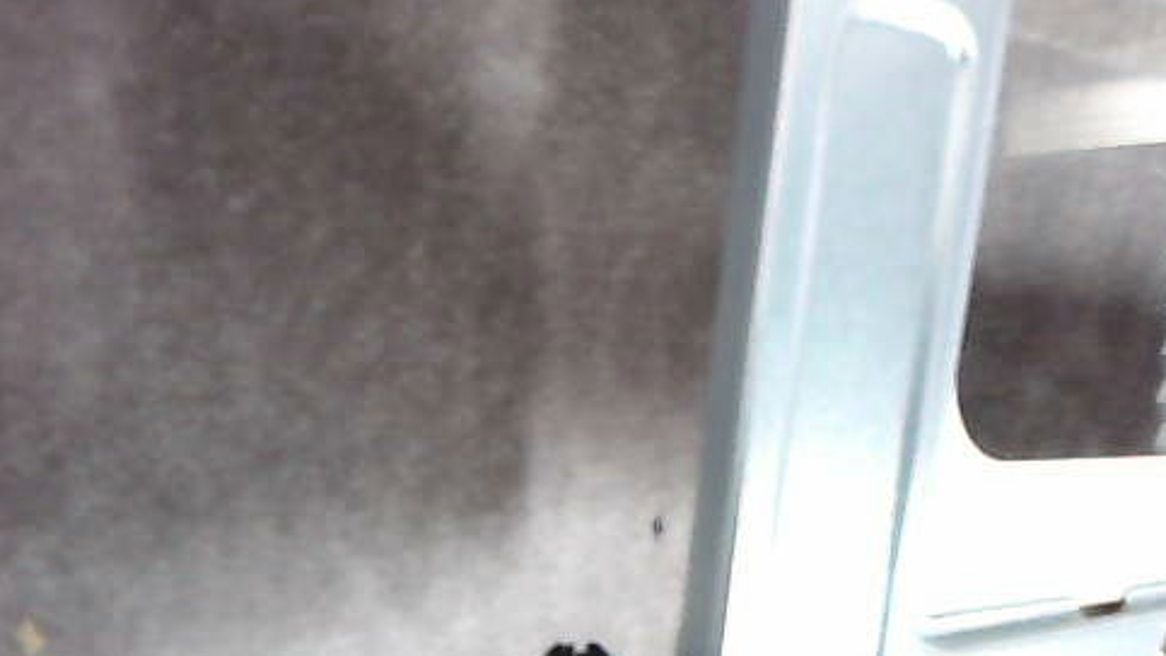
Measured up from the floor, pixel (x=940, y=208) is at 5 cm.
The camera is 13 cm above the floor.
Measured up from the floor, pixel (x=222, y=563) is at 0 cm.
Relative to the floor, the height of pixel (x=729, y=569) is 5 cm.
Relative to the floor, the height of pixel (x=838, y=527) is 5 cm.
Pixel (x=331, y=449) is 0 cm above the floor.
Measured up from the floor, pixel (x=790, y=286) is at 5 cm.
